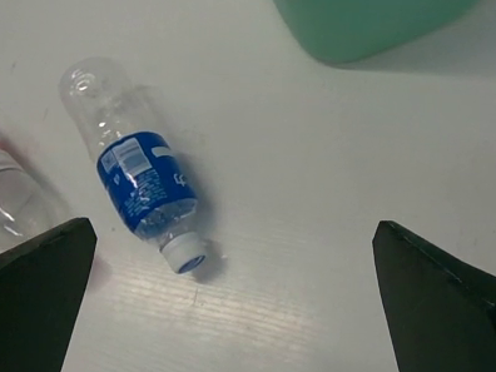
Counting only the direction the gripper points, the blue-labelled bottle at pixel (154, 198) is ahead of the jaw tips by 144 mm.
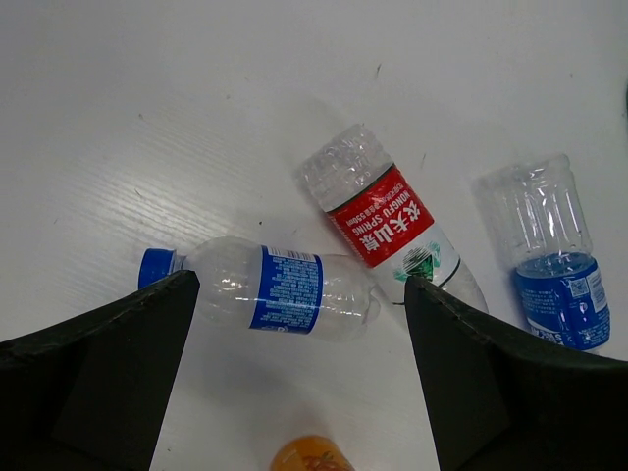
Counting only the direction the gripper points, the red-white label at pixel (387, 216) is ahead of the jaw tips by 95 mm.
